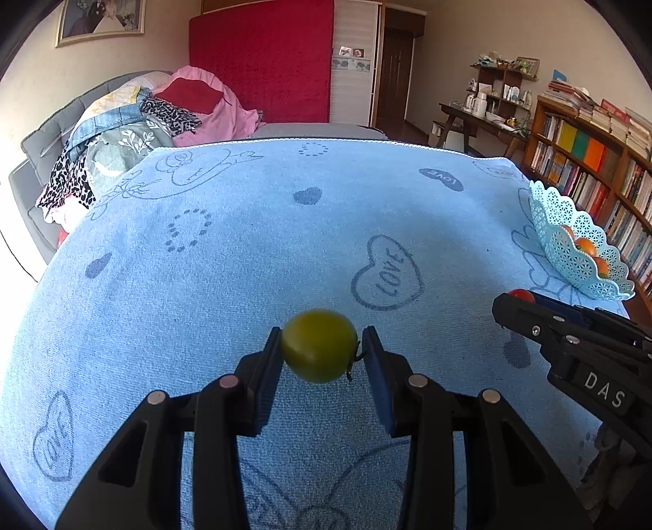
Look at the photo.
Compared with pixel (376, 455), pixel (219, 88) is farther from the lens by 1.321m.
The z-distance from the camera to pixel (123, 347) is 0.126m.
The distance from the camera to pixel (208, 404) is 0.061m.
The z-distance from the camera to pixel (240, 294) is 0.169m.
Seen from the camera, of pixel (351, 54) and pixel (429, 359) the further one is pixel (351, 54).
